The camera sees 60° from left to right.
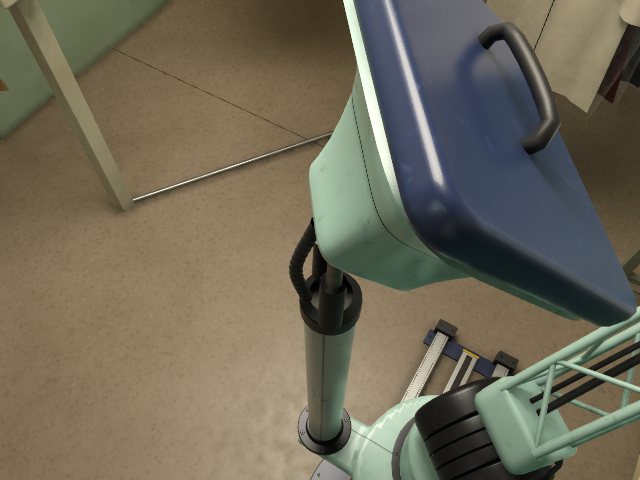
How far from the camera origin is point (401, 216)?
27.5cm

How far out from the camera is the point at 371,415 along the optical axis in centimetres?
184.2

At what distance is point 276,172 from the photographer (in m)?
2.385

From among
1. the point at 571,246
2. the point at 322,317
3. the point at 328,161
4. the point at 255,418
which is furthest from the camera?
the point at 255,418

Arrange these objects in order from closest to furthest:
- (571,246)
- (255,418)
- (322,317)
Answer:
1. (571,246)
2. (322,317)
3. (255,418)

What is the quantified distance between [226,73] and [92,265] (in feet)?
3.805

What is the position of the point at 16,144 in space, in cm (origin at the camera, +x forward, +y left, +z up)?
(246.1, 135.3, 42.6)

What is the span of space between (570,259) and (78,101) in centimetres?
182.9

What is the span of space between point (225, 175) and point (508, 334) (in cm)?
130.8

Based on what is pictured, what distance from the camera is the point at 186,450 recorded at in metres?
1.780

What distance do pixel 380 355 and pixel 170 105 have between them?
1527 millimetres

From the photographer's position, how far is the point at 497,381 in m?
0.670

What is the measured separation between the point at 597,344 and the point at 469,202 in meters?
0.511

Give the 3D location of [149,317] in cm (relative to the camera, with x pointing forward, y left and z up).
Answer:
(202.4, 62.5, -28.4)

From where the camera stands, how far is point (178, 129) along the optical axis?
2514 millimetres

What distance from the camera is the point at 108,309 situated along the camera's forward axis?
6.694 ft

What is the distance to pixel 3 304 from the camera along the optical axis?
2.049 metres

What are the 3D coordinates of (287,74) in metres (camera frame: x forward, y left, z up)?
(2.708, 0.159, 0.812)

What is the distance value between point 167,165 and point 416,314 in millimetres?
1238

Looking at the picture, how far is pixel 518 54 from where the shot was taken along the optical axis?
0.985 ft

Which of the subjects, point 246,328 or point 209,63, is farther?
point 209,63

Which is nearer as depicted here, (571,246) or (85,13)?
(571,246)

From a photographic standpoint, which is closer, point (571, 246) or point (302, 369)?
point (571, 246)
